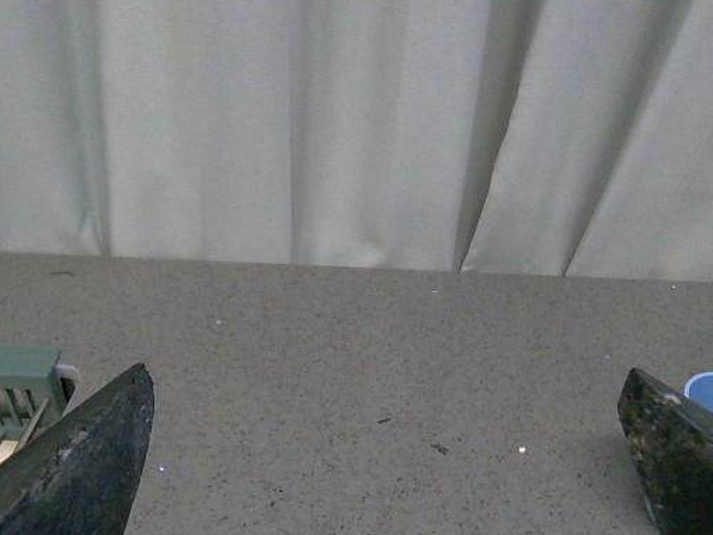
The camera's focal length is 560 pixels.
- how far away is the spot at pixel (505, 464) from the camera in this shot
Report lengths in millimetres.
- approx. 433 millimetres
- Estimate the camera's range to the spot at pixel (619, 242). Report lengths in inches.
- approx. 25.2 inches
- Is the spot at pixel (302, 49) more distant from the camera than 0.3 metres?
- yes
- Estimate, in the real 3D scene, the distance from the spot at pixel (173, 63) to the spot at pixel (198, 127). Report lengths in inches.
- approx. 2.5 inches
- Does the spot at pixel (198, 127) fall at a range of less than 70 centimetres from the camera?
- yes
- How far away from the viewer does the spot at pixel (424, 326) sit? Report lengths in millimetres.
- approx. 572 millimetres
